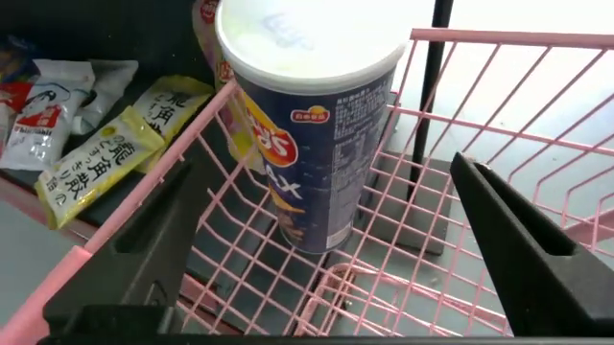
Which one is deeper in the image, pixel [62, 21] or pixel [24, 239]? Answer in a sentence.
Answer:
That's pixel [24, 239].
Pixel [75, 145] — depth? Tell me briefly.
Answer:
About 54.8 cm from the camera.
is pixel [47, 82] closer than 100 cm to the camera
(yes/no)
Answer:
Yes.
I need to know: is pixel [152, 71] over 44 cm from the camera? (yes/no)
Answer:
Yes.
